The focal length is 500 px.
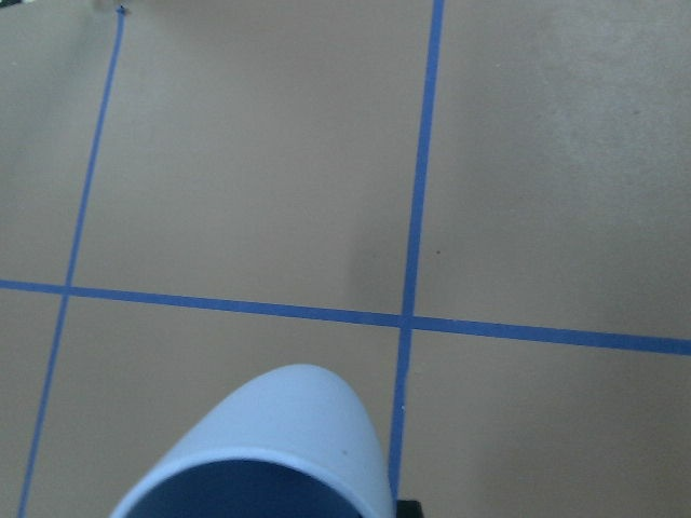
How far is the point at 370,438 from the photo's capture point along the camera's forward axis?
0.494ft

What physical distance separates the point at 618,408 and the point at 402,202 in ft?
0.711

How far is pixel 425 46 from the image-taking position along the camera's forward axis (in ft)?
1.450

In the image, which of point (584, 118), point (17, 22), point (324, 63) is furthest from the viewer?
point (17, 22)

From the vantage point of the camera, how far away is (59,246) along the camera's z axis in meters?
0.596

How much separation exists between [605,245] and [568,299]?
0.045 metres

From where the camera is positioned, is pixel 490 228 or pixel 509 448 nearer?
pixel 509 448

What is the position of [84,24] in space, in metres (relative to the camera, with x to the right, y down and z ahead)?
(-0.353, -0.316, 0.672)

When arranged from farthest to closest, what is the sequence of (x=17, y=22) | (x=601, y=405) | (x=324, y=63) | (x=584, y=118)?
(x=17, y=22), (x=324, y=63), (x=584, y=118), (x=601, y=405)

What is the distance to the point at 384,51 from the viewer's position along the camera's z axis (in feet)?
1.506

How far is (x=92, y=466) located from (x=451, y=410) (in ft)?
1.222

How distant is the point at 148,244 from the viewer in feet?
1.749

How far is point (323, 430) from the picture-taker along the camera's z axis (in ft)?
0.430

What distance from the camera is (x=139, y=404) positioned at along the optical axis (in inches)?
19.32

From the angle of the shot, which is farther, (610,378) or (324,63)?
(324,63)

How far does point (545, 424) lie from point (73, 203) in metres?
0.563

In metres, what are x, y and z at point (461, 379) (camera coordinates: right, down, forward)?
(0.086, 0.090, 0.368)

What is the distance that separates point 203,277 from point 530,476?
1.091ft

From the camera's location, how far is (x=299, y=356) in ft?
1.403

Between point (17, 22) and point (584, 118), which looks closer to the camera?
point (584, 118)

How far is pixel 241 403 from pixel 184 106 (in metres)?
0.488

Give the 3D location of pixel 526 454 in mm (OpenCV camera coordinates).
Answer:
(123, 135, 340)

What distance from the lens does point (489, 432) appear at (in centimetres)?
35.2
